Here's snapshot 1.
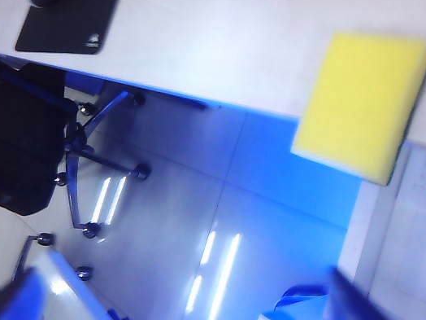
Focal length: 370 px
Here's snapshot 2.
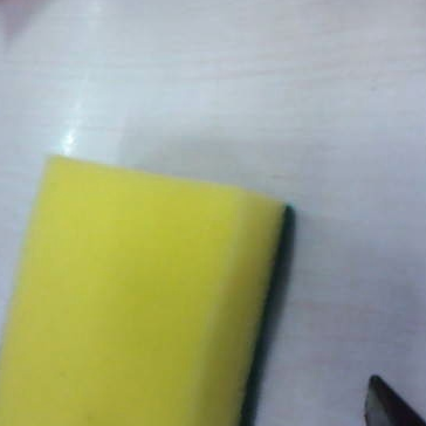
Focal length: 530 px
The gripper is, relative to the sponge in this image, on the right.
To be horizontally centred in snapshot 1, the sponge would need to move left.
